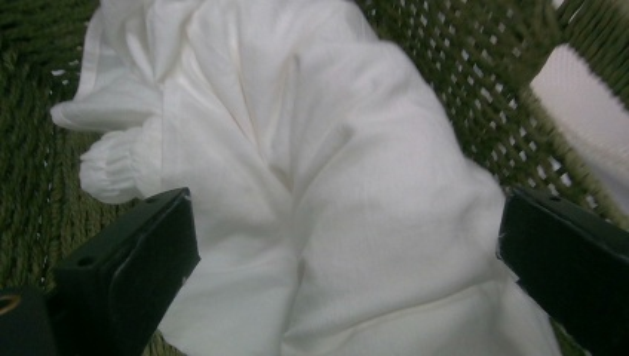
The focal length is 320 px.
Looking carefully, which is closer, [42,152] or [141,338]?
[141,338]

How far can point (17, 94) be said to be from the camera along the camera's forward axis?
7.51 inches

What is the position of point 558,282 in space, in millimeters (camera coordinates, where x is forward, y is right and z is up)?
(72, 55, -23)

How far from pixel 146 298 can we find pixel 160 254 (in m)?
0.010

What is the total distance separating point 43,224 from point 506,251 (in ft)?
0.747

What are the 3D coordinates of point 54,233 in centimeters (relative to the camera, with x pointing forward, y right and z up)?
(18.6, -15.2, -3.2)

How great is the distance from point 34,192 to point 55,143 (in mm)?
46

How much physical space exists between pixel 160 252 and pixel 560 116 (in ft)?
0.799

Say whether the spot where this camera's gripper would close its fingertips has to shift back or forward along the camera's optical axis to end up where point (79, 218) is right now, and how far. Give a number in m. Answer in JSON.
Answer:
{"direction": "forward", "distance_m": 0.079}

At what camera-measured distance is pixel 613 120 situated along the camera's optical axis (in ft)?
0.672

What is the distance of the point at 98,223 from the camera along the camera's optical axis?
0.191m

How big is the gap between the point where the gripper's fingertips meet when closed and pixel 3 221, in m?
0.170

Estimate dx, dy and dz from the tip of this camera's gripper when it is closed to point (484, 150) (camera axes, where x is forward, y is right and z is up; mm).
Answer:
(74, 90, 24)

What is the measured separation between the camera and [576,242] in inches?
2.65

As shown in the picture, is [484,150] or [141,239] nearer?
[141,239]

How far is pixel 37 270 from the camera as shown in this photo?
16.9 cm

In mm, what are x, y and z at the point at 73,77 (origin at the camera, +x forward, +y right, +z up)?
(229, -173, 72)

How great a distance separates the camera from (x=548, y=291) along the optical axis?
0.074m

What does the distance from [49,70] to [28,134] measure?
5.7 centimetres

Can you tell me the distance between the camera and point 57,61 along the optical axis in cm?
21.7

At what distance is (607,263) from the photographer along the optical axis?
6.2cm

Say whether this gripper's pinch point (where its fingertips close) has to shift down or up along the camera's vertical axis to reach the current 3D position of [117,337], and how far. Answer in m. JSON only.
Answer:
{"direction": "down", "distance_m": 0.022}

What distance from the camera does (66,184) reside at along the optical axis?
0.202 meters

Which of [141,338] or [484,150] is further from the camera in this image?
[484,150]
